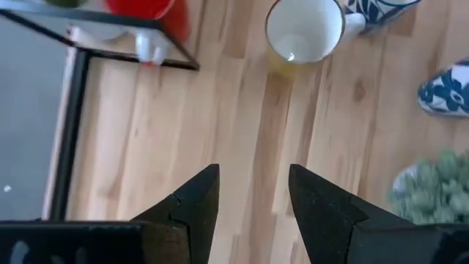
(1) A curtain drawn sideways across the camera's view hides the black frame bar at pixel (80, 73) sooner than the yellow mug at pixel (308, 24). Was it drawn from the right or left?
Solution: Left.
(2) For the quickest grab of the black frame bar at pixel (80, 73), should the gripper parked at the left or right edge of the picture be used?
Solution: Left.
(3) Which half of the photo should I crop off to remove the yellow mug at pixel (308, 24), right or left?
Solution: Right.
